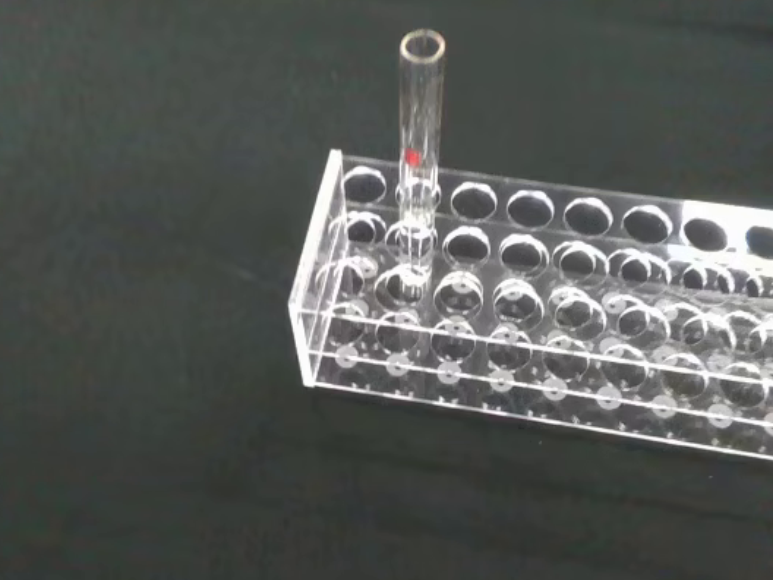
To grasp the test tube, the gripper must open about 1.5 cm.
